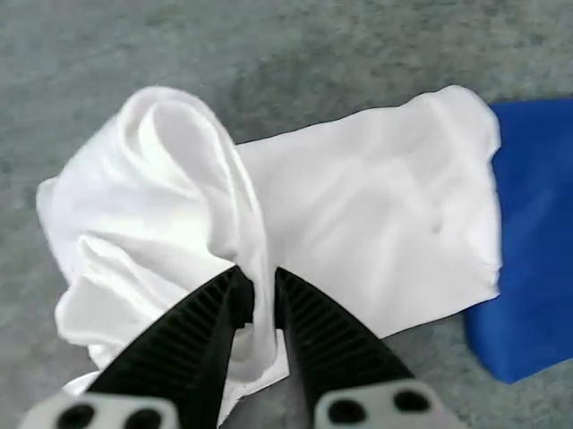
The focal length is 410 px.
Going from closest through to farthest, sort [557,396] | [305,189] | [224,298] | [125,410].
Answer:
[125,410] → [224,298] → [305,189] → [557,396]

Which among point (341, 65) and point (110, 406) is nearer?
point (110, 406)

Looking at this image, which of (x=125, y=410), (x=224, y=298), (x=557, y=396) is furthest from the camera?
(x=557, y=396)

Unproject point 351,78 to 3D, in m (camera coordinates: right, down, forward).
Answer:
(0.041, -0.071, 0.220)

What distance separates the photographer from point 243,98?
0.696ft

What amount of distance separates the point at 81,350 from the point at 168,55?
0.156 meters

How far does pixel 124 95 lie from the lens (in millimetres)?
204

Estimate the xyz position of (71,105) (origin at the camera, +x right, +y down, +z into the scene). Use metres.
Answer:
(-0.100, -0.051, 0.201)

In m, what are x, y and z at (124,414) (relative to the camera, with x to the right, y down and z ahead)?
(-0.026, 0.035, 0.070)

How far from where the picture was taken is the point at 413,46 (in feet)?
0.736

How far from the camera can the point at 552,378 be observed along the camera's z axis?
0.253 m

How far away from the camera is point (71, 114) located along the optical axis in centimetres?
20.1

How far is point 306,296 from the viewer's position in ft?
0.372

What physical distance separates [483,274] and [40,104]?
0.776 ft

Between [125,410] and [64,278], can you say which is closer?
[125,410]

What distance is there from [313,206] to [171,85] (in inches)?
3.73

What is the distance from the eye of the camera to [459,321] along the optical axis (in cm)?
23.9

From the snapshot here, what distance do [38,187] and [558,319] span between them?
11.34 inches

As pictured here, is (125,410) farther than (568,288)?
No

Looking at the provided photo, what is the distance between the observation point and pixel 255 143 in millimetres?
198

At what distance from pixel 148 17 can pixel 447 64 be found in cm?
16.1

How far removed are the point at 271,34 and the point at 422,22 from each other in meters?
0.084

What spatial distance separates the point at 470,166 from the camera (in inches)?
8.10
